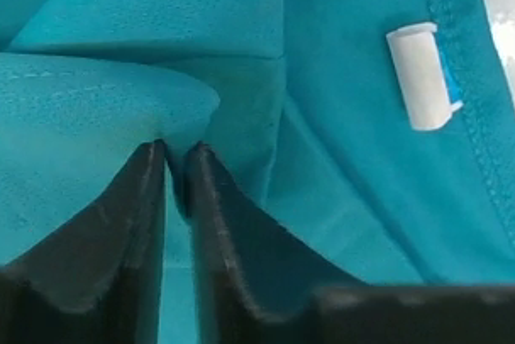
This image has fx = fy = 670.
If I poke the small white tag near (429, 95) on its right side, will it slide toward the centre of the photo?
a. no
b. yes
b.
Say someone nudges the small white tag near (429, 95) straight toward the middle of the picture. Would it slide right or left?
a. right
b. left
b.
